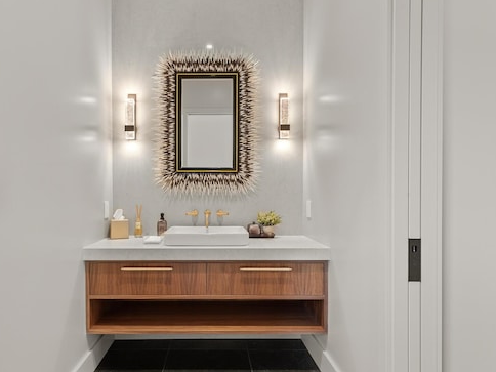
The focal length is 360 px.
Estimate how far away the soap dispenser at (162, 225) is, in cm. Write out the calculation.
Opposite edges: (162, 212), (161, 235)
Real size ≈ 16.4 cm
Apparent size = √((162 − 161)² + (235 − 212)²) = 23 px
Depth = focal length × real size ÷ apparent size = 360 × 16.4 ÷ 23 = 256.7 cm
